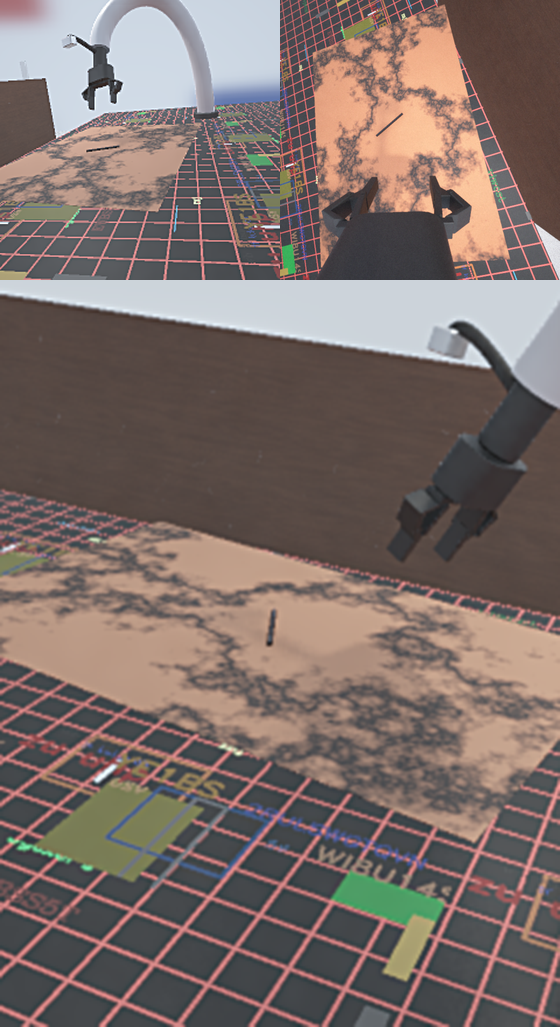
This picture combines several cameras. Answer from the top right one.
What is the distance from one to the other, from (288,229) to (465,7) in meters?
1.24

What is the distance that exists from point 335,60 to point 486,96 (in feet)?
2.73

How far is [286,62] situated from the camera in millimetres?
383

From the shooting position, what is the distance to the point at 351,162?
0.973 ft

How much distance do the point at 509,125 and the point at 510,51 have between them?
361mm

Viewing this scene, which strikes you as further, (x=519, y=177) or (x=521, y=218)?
(x=519, y=177)

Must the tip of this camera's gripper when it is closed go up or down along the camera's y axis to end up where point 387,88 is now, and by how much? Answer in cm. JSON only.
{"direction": "up", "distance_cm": 19.4}

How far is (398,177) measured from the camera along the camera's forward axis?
0.27 meters

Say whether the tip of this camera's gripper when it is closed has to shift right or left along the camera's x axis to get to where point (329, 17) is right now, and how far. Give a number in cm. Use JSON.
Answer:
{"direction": "left", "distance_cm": 26.4}

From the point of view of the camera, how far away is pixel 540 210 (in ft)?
2.15

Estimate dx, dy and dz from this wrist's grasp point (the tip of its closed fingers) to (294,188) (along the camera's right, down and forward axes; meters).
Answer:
(-0.315, 0.069, 0.147)

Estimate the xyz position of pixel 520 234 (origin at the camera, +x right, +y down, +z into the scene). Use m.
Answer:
(0.185, 0.174, 0.218)

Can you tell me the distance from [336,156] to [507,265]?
429 millimetres

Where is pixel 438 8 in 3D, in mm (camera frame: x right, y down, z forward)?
(49, -342, 307)

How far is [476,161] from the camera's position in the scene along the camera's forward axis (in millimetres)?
246

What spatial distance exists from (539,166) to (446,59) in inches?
25.69

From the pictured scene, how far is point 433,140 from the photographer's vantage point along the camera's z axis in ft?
0.88

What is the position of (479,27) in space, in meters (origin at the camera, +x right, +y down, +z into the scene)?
(0.320, -0.606, 0.639)

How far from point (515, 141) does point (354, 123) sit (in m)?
0.79

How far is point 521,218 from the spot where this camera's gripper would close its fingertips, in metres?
0.23

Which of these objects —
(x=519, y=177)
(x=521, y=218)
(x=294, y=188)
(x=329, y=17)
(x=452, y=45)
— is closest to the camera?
(x=521, y=218)

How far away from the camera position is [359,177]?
0.945ft

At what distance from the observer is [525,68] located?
1.505ft

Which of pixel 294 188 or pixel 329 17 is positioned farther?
pixel 329 17

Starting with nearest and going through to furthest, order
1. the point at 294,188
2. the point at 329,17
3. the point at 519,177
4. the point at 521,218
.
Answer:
the point at 521,218
the point at 294,188
the point at 329,17
the point at 519,177

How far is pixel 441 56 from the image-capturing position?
289mm

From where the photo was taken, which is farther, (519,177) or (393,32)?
(519,177)
